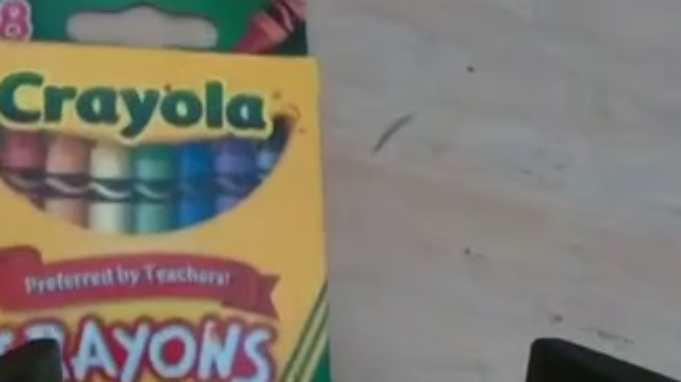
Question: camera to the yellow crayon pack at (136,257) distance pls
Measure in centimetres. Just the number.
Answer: 12.3

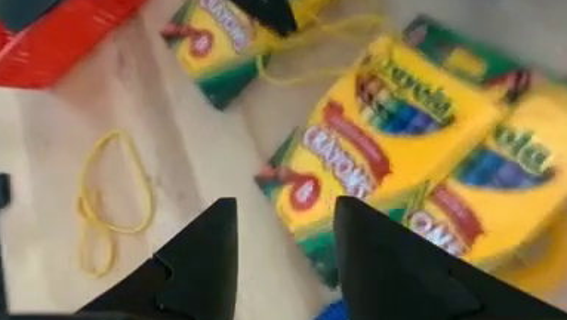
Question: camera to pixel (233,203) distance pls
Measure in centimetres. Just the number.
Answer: 10.0

